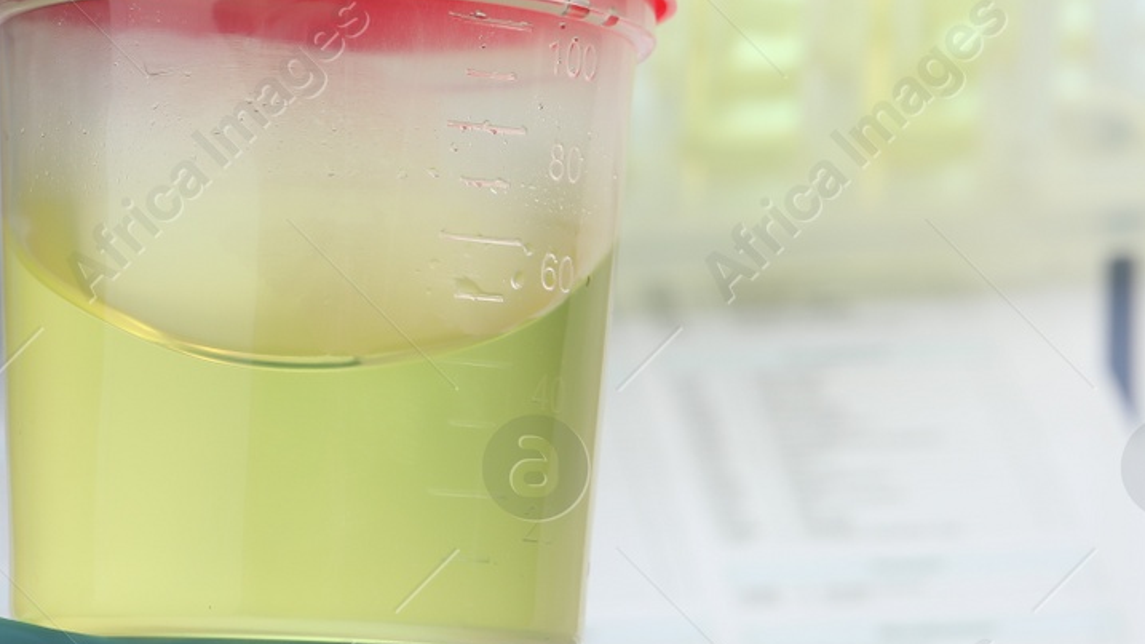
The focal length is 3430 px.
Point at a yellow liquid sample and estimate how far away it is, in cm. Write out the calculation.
Position in the image: (302, 481)
Endpoints: (11, 461), (588, 502)
Span in pixels = sqrt((588 - 11)^2 + (502 - 461)^2) = 578 px
Actual span: about 5.6 cm
Distance = focal length * actual span / span in pixels = 3430 * 5.6 / 578 = 33.2 cm
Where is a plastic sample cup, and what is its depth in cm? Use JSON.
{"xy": [313, 192], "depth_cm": 32.1}
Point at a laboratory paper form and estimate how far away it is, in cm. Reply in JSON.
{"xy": [719, 568], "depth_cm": 46.1}
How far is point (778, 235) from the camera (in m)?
0.516
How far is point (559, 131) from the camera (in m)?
0.329
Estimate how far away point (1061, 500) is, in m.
0.473
